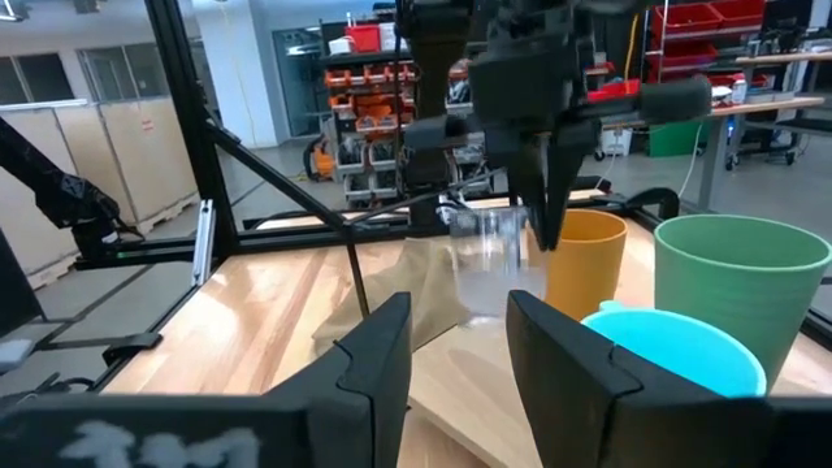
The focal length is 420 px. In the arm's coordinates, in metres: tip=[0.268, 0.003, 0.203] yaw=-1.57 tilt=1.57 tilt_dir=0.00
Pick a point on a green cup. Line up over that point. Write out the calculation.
Green cup: at (735, 293)
Where the gripper would land: below the image
Error right in the image ≈ 0.149 m
Error up in the image ≈ 0.099 m
Image right, in the arm's axes = (cos(yaw), sin(yaw)) = (cos(-1.57), sin(-1.57)) = (0.001, -1.000)
Image up, in the arm's axes = (-sin(yaw), cos(yaw)) = (1.000, 0.001)
Move = error right · image right + error up · image up = 0.149 · (0.001, -1.000) + 0.099 · (1.000, 0.001) = (0.099, -0.149) m
Goal = tip + move = (0.268, 0.003) + (0.099, -0.149) = (0.367, -0.146) m
Distance to move = √(0.099² + (-0.149)²) = 0.179 m
Already lined up (within 0.02 m)? 0.179 ≥ 0.02, so no
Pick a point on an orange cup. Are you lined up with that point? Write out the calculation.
Orange cup: at (585, 261)
Where the gripper would land: below the image
Error right in the image ≈ 0.106 m
Error up in the image ≈ 0.193 m
Image right, in the arm's axes = (cos(yaw), sin(yaw)) = (cos(-1.57), sin(-1.57)) = (0.001, -1.000)
Image up, in the arm's axes = (-sin(yaw), cos(yaw)) = (1.000, 0.001)
Move = error right · image right + error up · image up = 0.106 · (0.001, -1.000) + 0.193 · (1.000, 0.001) = (0.193, -0.106) m
Goal = tip + move = (0.268, 0.003) + (0.193, -0.106) = (0.461, -0.103) m
Distance to move = √(0.193² + (-0.106)²) = 0.220 m
Lined up (within 0.02 m)? 0.220 ≥ 0.02, so no
